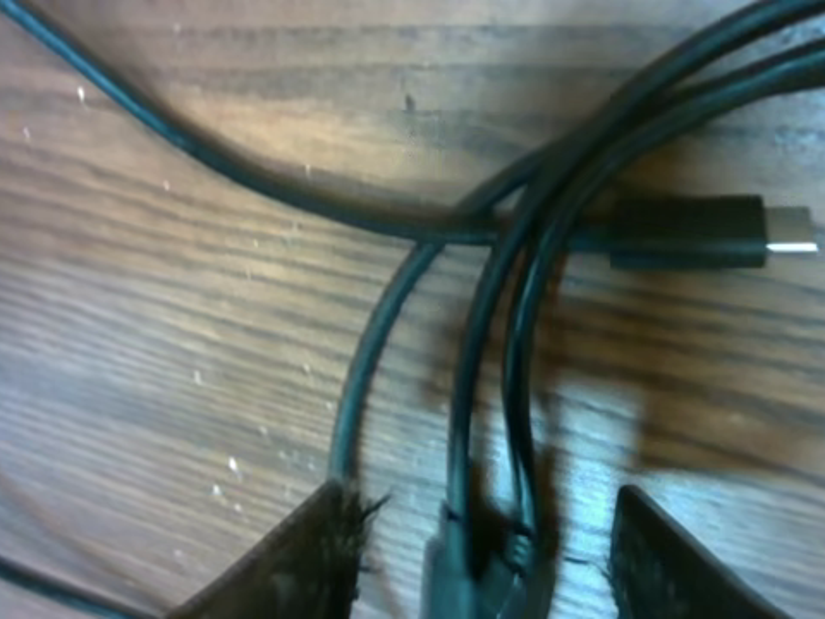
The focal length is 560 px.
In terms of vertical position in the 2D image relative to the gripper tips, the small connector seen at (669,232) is further up.
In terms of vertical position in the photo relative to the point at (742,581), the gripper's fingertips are further up.
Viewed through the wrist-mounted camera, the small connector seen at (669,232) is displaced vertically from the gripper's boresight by 0.05 m up.
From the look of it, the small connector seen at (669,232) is 0.09 m from the camera.
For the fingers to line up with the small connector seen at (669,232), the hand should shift 0.03 m to the right.
